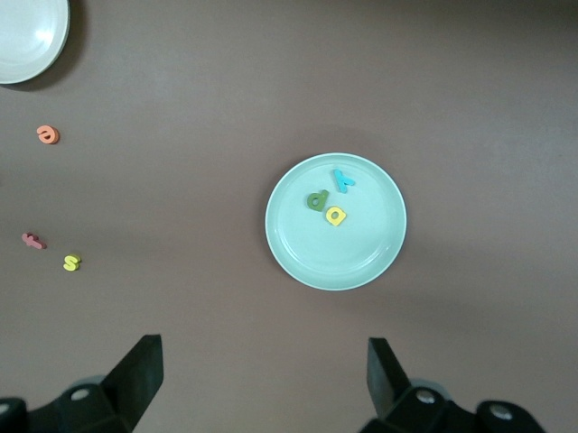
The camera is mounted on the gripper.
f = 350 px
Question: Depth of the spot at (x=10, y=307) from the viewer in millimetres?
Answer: Around 566 mm

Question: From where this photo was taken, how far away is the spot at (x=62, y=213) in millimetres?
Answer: Around 532 mm

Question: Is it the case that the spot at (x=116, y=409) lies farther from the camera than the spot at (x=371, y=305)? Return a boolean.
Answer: False

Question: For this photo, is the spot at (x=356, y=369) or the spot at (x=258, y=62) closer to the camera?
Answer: The spot at (x=258, y=62)

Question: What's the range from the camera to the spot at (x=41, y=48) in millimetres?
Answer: Around 479 mm

